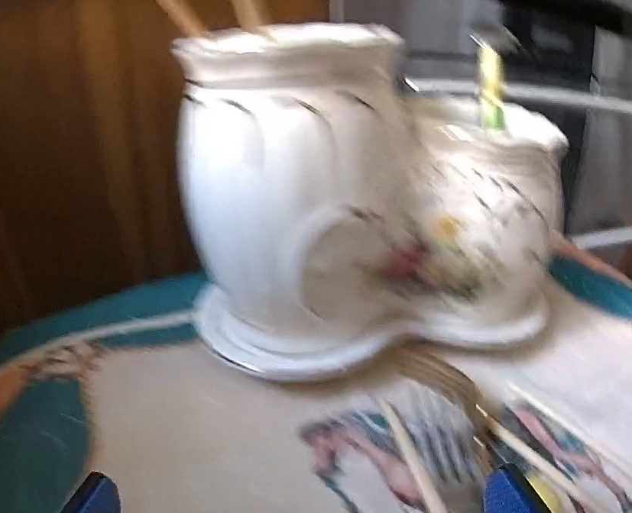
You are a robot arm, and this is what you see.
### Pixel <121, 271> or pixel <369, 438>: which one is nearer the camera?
pixel <369, 438>

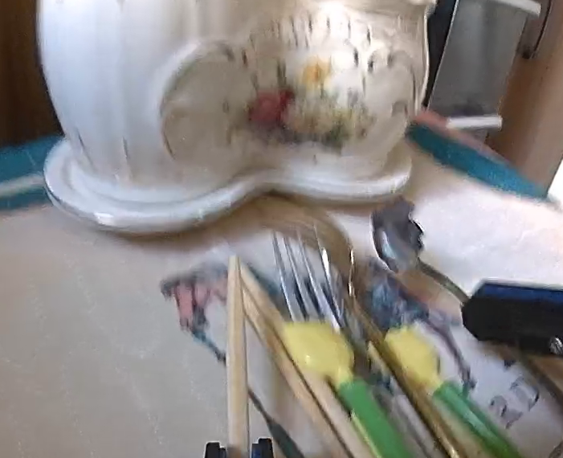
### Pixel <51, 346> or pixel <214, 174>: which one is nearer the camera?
pixel <51, 346>

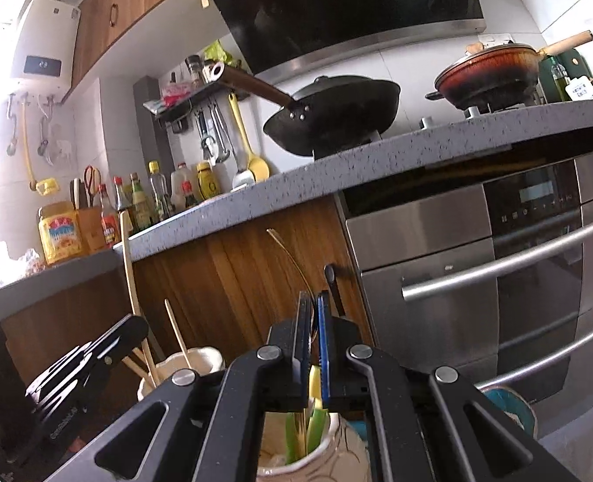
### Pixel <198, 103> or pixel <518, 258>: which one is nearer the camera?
pixel <518, 258>

